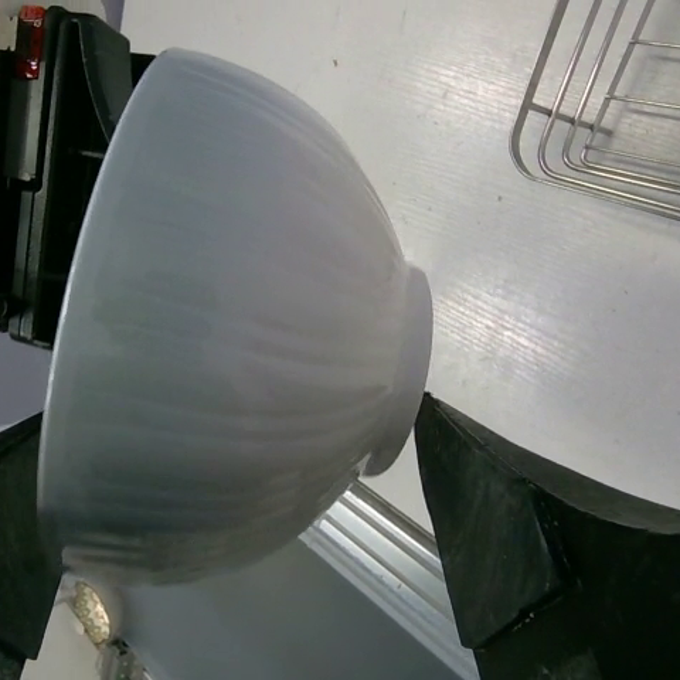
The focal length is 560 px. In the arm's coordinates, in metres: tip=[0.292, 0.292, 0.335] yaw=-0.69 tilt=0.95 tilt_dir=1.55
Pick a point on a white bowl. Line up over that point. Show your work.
White bowl: at (242, 353)
Where the gripper would land: (575, 301)
Offset right in the image ≈ 0.037 m, after correcting for the viewing angle (in raw pixels, the point is left of the landing spot)
Offset up in the image ≈ 0.026 m, after correcting for the viewing angle (in raw pixels, the point is below the landing spot)
Image right, in the arm's axes = (cos(yaw), sin(yaw)) = (cos(-0.69), sin(-0.69)) = (0.771, -0.637)
Image up, in the arm's axes = (-sin(yaw), cos(yaw)) = (0.637, 0.771)
Move = offset right * image right + offset up * image up = 0.037 * (0.771, -0.637) + 0.026 * (0.637, 0.771) = (0.045, -0.004) m
Goal = tip + move = (0.292, 0.292) + (0.045, -0.004) = (0.337, 0.288) m
Length of the move = sqrt(0.045^2 + (-0.004)^2) = 0.045 m
Lined up already (within 0.02 m)? 0.045 >= 0.02, so no
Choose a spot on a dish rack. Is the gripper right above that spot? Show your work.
Dish rack: at (618, 114)
Where the gripper would land: (575, 301)
Offset right in the image ≈ 0.015 m
Offset up in the image ≈ 0.121 m
Image right, in the arm's axes = (cos(yaw), sin(yaw)) = (cos(-0.69), sin(-0.69)) = (0.771, -0.637)
Image up, in the arm's axes = (-sin(yaw), cos(yaw)) = (0.637, 0.771)
Move = offset right * image right + offset up * image up = 0.015 * (0.771, -0.637) + 0.121 * (0.637, 0.771) = (0.089, 0.084) m
Goal = tip + move = (0.292, 0.292) + (0.089, 0.084) = (0.381, 0.376) m
Length of the move = sqrt(0.089^2 + 0.084^2) = 0.122 m
Lined up (within 0.02 m)? 0.122 >= 0.02, so no
